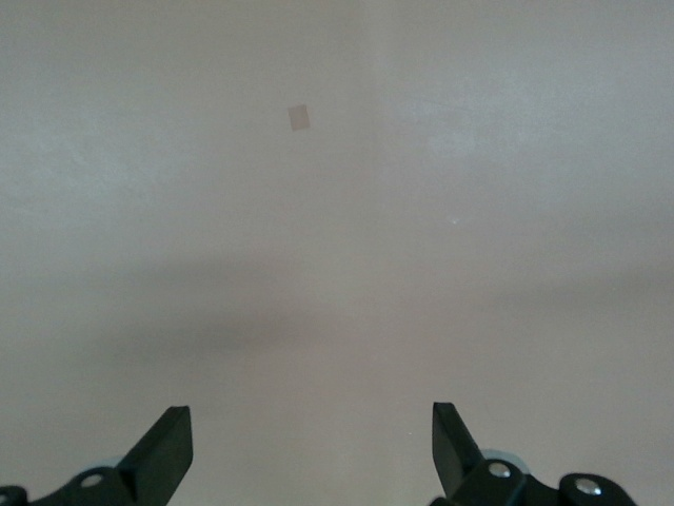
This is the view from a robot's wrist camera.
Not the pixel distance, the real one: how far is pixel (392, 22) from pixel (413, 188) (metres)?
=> 0.203 metres
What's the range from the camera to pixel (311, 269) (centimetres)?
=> 55.6 centimetres
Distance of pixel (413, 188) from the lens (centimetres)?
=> 53.5 centimetres
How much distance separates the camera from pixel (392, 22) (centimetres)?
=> 49.6 centimetres
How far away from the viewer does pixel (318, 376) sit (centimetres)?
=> 58.6 centimetres
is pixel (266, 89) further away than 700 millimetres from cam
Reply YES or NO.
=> NO
